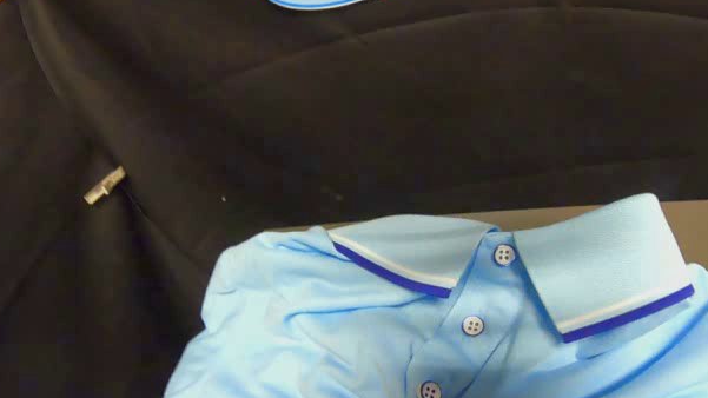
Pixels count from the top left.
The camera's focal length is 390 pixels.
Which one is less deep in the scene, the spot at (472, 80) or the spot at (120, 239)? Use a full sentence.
Comparing the spot at (472, 80) with the spot at (120, 239), the nearer to the camera is the spot at (472, 80).

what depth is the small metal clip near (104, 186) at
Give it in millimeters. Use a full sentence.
The small metal clip near (104, 186) appears at a camera distance of 671 millimeters.

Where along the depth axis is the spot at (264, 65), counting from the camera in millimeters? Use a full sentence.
The estimated depth of the spot at (264, 65) from the camera is 618 millimeters.

